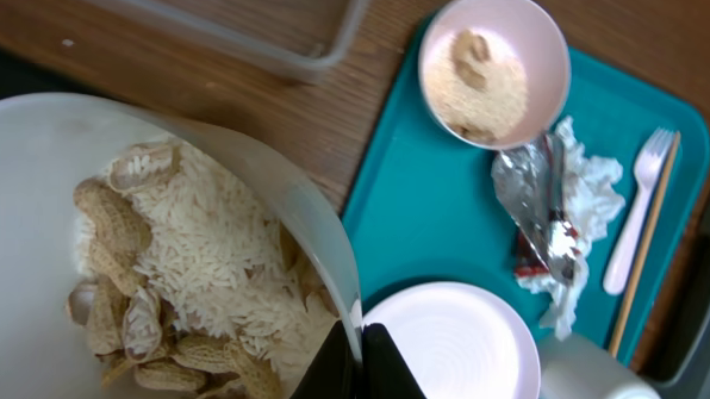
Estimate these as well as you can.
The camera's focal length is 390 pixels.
Operator: The spot at x=498, y=244 is less than 60 cm from camera, true? Reply YES or NO.
Robot: YES
Operator: Estimate the camera's range to the spot at x=666, y=87. Answer in cm. A rough figure will do.
Robot: 36
Operator: I need the actual distance from the spot at x=498, y=244 to the spot at x=671, y=138, not the on-screen one. Answer in cm. A rough figure will do.
Robot: 20
Operator: distance the spot at x=705, y=154 and the spot at x=341, y=54
Answer in cm. A rough figure will do.
Robot: 35
Operator: How far back from the lens is the spot at x=341, y=54? Answer in cm. A rough figure will do.
Robot: 33
Operator: So how far away from us is the spot at x=671, y=138 in this picture? Answer in cm. A rough figure will do.
Robot: 36
Operator: Looking at this photo, what's the depth of the spot at x=670, y=387? Answer in cm. A rough figure will do.
Robot: 35
